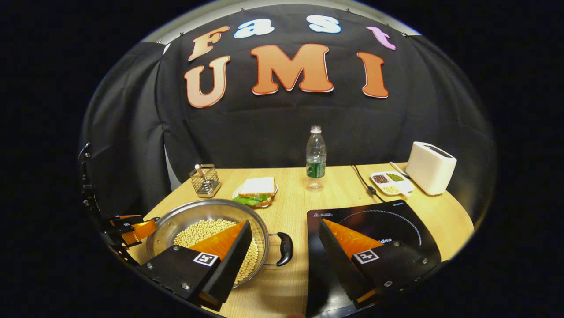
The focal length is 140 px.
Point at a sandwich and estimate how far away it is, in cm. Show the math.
Pixel: (257, 191)
Endpoints: (238, 193), (275, 191)
Span in pixels = sqrt((275 - 238)**2 + (193 - 191)**2) = 37 px
Physical span ~ 11.2 cm
Distance from the camera = focal length * physical span / span in pixels = 140 * 11.2 / 37 = 42.4 cm
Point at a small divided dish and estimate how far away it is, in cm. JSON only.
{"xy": [388, 180], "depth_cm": 41.8}
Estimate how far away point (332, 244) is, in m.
0.10
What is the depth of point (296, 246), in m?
0.25
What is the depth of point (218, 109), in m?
0.60
